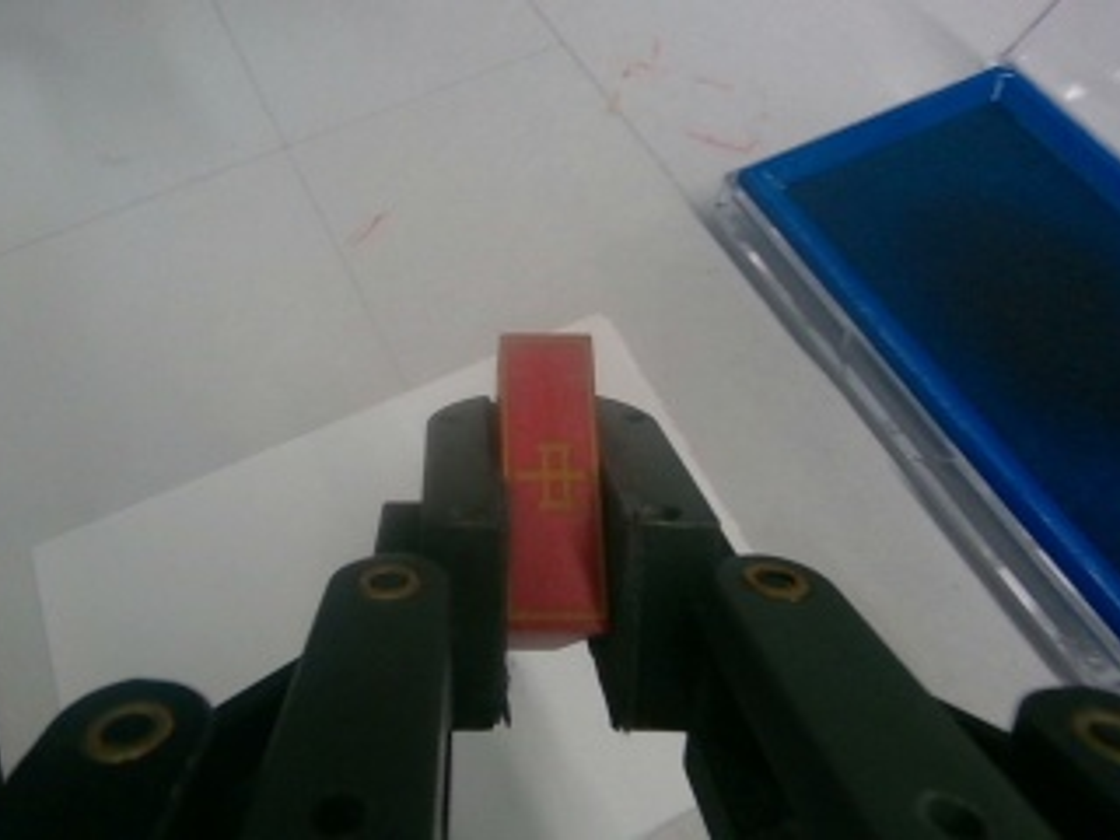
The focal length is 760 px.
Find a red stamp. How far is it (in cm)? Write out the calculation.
Pixel: (551, 477)
Opposite edges: (543, 332), (559, 647)
Size in pixels = sqrt((559 - 543)^2 + (647 - 332)^2) = 315 px
True size ≈ 3.8 cm
Depth = focal length * true size / size in pixels = 760 * 3.8 / 315 = 9.2 cm
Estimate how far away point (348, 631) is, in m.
0.064
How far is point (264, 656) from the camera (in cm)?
16.0
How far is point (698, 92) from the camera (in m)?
0.223
